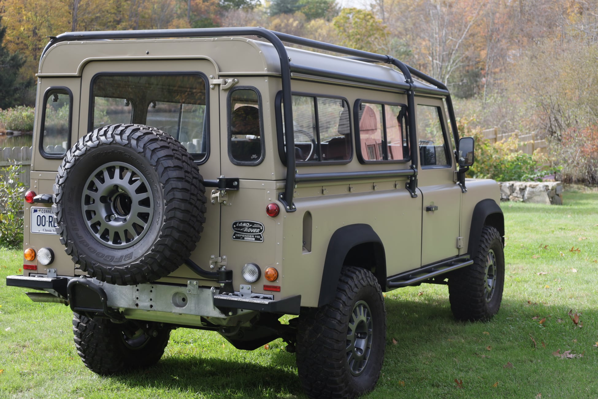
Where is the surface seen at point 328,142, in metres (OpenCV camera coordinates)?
(0.22, -0.42, 4.76)

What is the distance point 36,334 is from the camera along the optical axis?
6.17m

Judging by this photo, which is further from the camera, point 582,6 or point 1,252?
point 582,6

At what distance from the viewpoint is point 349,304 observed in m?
4.55

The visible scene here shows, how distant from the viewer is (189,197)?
152 inches

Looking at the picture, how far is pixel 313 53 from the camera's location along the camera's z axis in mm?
4867

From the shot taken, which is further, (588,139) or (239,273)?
(588,139)

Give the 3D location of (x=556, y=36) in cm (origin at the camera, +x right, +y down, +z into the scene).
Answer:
(1353, -853, 3388)

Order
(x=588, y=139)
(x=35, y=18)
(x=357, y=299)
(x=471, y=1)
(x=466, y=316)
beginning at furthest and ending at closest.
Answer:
(x=471, y=1)
(x=35, y=18)
(x=588, y=139)
(x=466, y=316)
(x=357, y=299)

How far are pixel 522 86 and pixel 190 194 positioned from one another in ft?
75.1

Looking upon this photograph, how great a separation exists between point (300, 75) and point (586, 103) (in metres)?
18.2

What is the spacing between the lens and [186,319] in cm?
423

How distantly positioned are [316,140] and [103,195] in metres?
1.53

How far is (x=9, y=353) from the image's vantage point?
5.66 meters

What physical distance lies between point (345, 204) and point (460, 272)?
2.54 meters

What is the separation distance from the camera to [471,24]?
35281 mm

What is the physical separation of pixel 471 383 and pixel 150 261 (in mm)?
2769

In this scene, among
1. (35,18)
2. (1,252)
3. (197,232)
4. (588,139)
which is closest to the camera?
(197,232)

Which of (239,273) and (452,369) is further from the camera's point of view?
(452,369)

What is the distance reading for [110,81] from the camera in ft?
14.9

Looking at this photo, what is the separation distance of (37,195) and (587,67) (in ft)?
64.2

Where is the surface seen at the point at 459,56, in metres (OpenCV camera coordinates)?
(10.21, -9.09, 40.94)

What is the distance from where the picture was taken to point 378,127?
5.39 metres
